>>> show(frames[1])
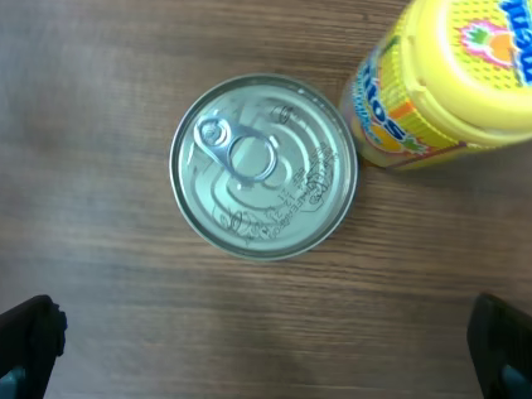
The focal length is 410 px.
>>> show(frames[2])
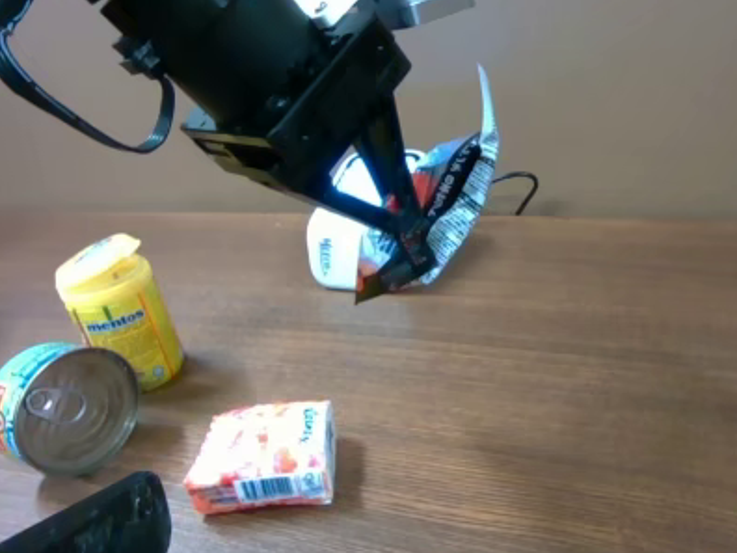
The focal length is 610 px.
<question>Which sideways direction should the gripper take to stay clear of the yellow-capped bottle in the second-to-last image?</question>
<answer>left</answer>
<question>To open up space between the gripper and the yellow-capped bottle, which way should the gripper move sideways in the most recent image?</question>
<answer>right</answer>
